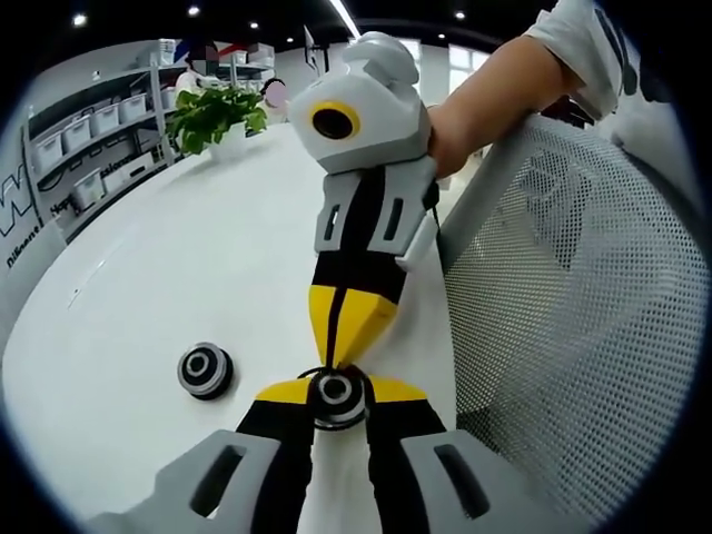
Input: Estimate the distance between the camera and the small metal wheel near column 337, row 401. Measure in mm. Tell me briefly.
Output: Depth: 114 mm.
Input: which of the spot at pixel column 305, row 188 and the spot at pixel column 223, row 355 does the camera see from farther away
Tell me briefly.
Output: That would be the spot at pixel column 305, row 188.
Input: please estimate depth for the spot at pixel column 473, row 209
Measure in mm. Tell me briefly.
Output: Somewhere near 233 mm.
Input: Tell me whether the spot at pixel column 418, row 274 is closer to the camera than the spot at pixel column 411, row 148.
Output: no
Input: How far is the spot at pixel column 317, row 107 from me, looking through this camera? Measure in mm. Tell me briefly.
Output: 101 mm.
